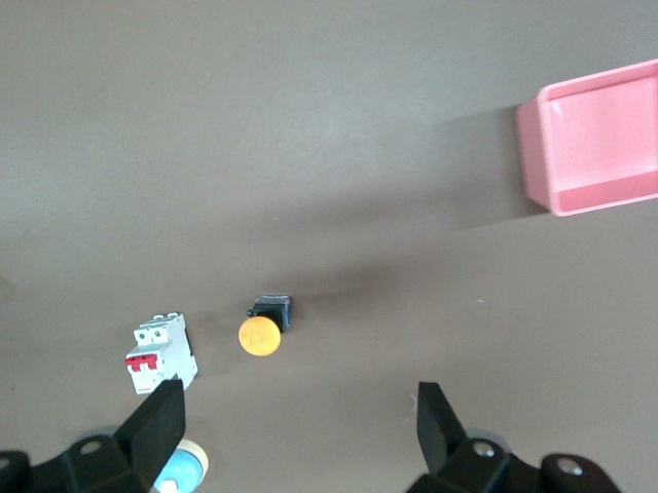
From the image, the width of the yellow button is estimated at 3.9 centimetres.
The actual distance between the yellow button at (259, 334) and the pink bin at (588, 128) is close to 37.5 centimetres.
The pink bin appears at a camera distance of 38.7 centimetres.
